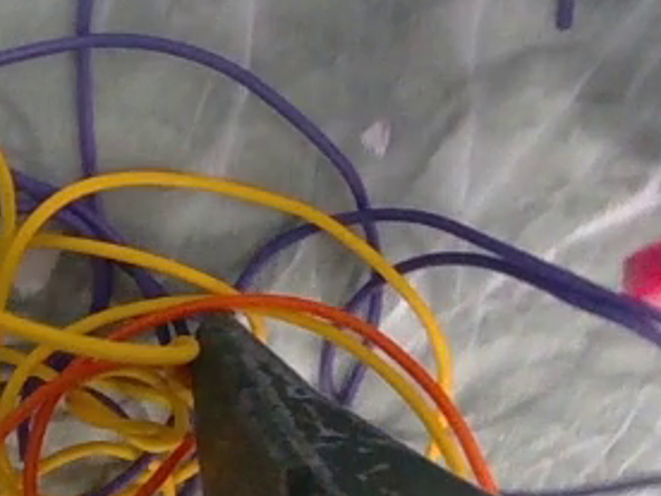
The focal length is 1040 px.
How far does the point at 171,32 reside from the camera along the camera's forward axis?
13.6cm

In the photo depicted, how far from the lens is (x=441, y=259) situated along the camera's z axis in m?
0.165

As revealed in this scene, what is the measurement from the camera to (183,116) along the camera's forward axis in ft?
0.465

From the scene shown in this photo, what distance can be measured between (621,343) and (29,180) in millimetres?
102

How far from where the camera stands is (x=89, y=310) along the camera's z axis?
0.151 metres

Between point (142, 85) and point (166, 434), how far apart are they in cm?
5.3

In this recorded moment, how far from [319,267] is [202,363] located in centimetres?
3.8

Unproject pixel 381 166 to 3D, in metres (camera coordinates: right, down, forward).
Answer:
(0.007, -0.012, 0.156)

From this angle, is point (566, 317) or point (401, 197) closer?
point (401, 197)

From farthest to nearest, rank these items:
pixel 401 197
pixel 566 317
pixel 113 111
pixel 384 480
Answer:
pixel 566 317
pixel 401 197
pixel 113 111
pixel 384 480

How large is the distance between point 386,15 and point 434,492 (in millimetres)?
77

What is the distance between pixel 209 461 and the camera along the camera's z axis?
12.0 cm

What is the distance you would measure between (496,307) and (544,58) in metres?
0.041

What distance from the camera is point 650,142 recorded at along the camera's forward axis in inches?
6.59

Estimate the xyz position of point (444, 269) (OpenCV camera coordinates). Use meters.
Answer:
(0.016, 0.003, 0.168)

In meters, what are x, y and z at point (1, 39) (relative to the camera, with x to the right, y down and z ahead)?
(-0.043, -0.027, 0.128)

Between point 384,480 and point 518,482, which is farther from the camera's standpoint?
point 518,482

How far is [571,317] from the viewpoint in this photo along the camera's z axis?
180mm

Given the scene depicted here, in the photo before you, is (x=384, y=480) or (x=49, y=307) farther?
(x=49, y=307)

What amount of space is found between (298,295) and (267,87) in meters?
0.035

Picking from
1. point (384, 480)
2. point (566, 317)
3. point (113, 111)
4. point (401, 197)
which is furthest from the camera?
point (566, 317)

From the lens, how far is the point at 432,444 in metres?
0.182

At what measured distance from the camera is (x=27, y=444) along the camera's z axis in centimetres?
14.1
